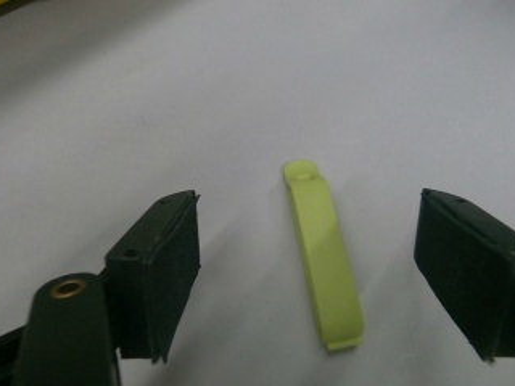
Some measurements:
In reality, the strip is 1.4cm wide.
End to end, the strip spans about 6.8cm.
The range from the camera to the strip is 10.8cm.
